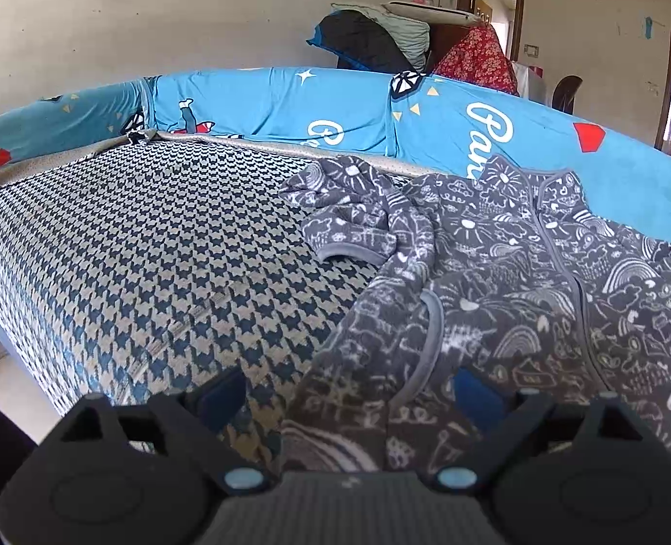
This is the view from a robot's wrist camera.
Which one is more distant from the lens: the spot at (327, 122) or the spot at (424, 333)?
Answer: Given the spot at (327, 122) and the spot at (424, 333), the farther one from the lens is the spot at (327, 122).
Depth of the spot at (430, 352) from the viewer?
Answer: The spot at (430, 352) lies at roughly 0.201m from the camera.
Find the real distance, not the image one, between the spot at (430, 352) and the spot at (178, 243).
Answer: A string stretched from the spot at (430, 352) to the spot at (178, 243) would measure 0.280m.
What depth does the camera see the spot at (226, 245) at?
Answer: The range from the camera to the spot at (226, 245) is 0.363m.
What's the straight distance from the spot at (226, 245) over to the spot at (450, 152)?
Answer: The 3D distance between the spot at (226, 245) and the spot at (450, 152) comes to 0.397m.
